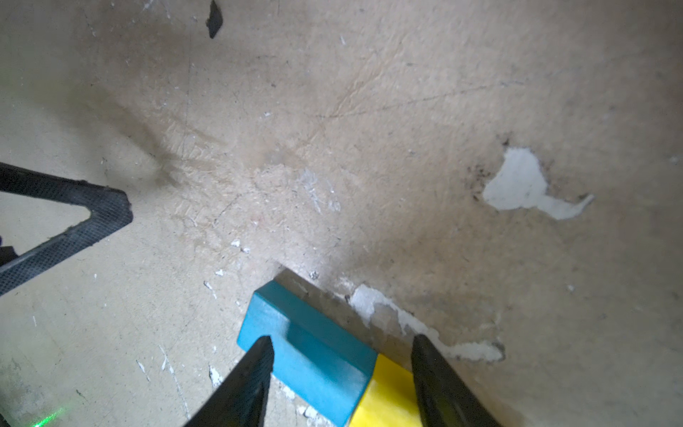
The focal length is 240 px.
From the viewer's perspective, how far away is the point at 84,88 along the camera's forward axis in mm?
155

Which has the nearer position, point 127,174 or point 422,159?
point 422,159

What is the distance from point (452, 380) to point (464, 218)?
51mm

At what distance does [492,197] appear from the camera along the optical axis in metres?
0.088

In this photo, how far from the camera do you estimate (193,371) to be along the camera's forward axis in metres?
0.147

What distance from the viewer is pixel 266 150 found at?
116mm

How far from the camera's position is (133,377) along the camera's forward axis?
16.8 cm

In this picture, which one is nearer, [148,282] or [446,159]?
[446,159]

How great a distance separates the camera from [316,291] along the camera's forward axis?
0.115m

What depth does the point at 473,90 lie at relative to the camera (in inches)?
3.41

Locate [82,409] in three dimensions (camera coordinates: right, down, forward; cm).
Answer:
(-20.8, 14.9, 19.4)

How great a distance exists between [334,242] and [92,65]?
0.612ft

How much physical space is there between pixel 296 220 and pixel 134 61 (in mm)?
131

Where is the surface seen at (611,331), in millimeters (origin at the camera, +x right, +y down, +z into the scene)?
(91, 37, 80)

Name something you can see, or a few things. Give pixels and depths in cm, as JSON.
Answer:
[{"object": "teal block", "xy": [295, 325], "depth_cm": 10.2}]

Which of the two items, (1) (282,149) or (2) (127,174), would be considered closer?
(1) (282,149)

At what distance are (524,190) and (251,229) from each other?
0.118 meters

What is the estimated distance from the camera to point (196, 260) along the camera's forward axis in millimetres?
138
